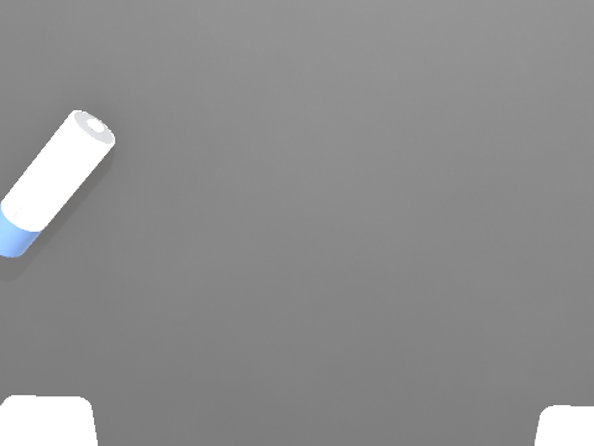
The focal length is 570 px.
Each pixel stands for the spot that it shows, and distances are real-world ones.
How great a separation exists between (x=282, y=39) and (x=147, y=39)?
3.9 cm

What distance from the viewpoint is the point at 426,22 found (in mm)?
155

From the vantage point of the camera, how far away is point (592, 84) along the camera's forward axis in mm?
156

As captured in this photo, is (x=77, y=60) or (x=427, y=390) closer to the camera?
(x=77, y=60)

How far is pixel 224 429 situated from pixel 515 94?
14.9cm

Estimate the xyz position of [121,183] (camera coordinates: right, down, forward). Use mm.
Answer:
(-55, -12, 178)

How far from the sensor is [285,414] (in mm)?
202

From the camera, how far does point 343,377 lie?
194 millimetres

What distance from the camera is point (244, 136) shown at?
170mm

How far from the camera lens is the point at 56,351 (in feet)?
0.66

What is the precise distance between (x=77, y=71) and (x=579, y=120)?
0.477 feet

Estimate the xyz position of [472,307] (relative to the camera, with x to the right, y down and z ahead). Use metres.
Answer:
(0.056, 0.027, 0.182)

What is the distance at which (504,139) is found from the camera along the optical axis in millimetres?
163

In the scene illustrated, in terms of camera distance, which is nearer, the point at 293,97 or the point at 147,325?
the point at 293,97

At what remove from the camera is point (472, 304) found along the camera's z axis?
0.594ft

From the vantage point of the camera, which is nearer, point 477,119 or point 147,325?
point 477,119
